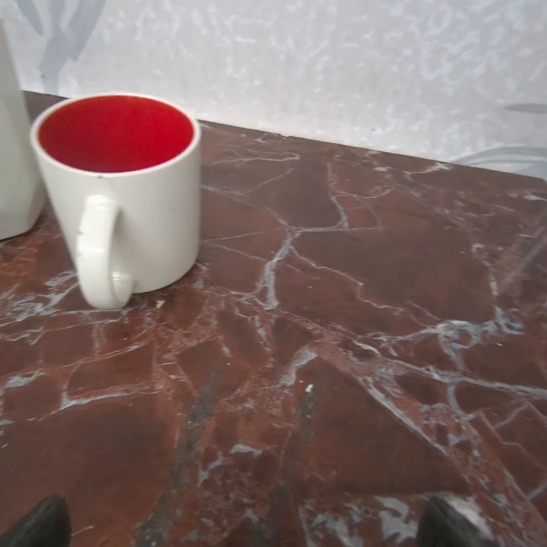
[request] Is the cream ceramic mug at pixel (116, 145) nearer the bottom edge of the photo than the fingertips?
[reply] No.
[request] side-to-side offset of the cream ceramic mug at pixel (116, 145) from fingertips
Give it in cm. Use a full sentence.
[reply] The off-center distance of the cream ceramic mug at pixel (116, 145) from the gripper centerline is 7.4 centimeters left.
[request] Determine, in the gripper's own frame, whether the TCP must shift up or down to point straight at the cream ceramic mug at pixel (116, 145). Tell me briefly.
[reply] The gripper should go up.
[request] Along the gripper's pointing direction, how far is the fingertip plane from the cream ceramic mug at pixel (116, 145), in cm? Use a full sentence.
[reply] The axial distance from the jaws to the cream ceramic mug at pixel (116, 145) is 18.5 centimeters.
